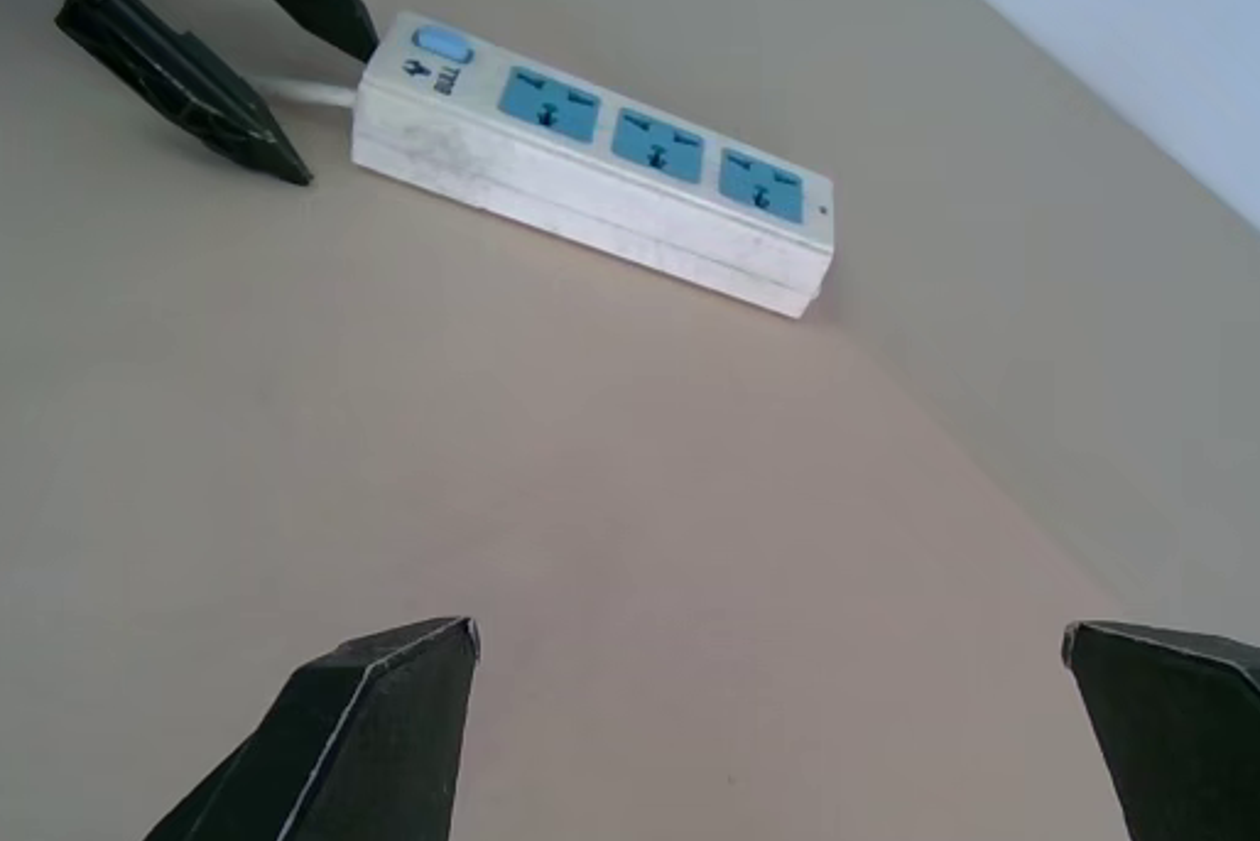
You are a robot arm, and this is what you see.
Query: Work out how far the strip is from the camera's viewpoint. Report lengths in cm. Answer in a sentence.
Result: The strip sits about 32.5 cm away.
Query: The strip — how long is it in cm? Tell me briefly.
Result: 16.7 cm end to end.
